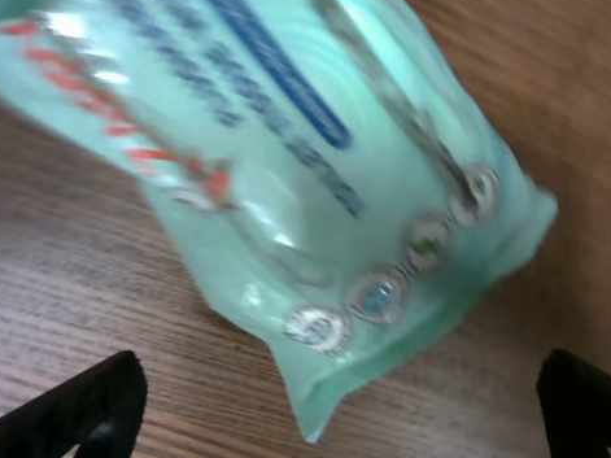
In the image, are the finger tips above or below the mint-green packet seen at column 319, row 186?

below

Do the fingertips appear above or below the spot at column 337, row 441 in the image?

above

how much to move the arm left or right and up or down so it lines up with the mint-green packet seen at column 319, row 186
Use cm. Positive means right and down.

(-0.4, -4.3)

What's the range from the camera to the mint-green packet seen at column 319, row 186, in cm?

8.2

